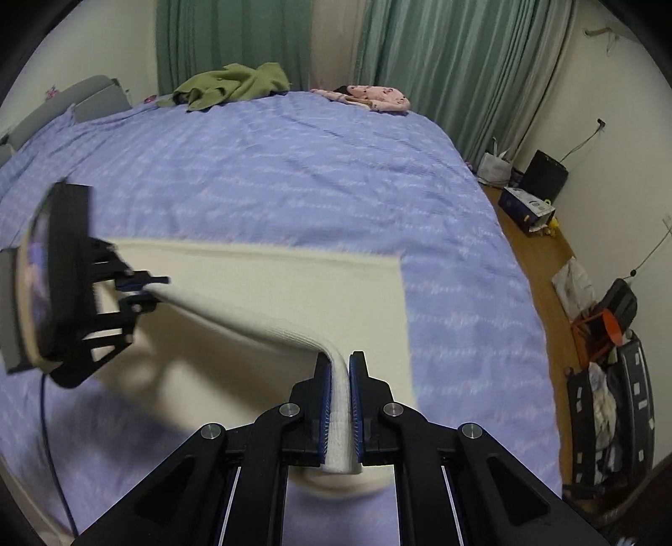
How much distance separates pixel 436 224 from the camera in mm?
480

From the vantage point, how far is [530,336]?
368 mm

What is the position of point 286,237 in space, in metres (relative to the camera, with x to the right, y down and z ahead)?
(-0.083, -0.079, 0.389)

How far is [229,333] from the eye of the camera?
0.15 meters

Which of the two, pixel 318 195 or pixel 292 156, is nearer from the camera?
pixel 318 195

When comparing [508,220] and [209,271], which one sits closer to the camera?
[209,271]

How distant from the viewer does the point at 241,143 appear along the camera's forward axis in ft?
1.83

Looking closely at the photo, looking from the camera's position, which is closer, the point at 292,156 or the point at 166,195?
the point at 166,195

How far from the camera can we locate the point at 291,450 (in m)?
0.06

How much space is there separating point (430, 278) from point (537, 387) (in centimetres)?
26.6

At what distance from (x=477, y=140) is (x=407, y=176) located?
1.81 m

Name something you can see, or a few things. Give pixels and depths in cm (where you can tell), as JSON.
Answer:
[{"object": "grey headboard", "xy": [80, 98]}, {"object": "cream pants", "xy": [293, 294], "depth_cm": 33.0}, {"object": "pink garment", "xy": [370, 95], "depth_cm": 92.7}, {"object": "black speaker", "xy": [542, 172], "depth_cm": 145.9}, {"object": "green garment", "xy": [235, 84], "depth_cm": 79.9}, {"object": "purple bedspread", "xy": [293, 167], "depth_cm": 50.9}]

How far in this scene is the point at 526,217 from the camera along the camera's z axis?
4.768 feet

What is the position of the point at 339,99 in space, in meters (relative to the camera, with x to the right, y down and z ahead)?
(-0.004, -0.833, 0.922)

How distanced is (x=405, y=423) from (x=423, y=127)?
115.0cm

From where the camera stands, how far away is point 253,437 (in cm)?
6.2

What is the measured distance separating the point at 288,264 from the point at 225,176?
0.28 meters

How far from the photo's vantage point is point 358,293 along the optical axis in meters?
0.35
